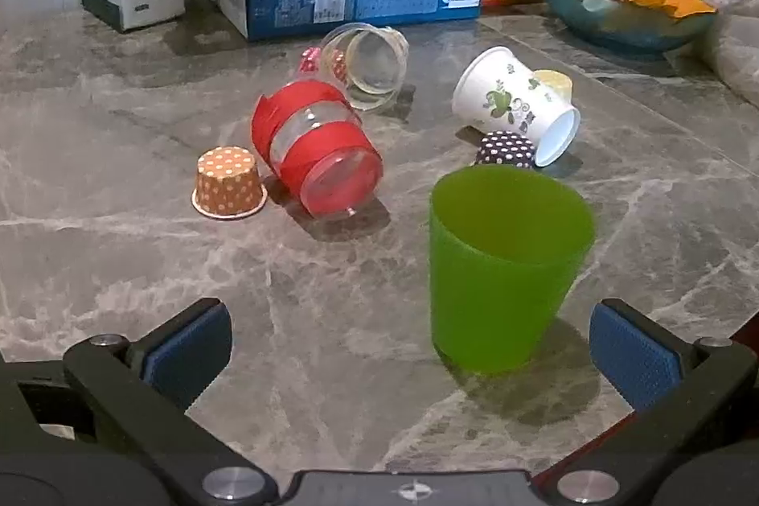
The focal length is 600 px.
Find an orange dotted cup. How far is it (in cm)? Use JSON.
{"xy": [228, 181], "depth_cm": 35.8}
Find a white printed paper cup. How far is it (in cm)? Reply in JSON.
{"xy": [514, 105], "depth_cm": 43.7}
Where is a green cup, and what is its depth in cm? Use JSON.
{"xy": [505, 269], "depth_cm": 23.2}
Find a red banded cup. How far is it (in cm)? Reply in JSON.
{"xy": [317, 146], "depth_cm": 34.8}
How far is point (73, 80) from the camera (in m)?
0.515
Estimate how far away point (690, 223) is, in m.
0.411
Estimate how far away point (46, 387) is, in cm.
7.8
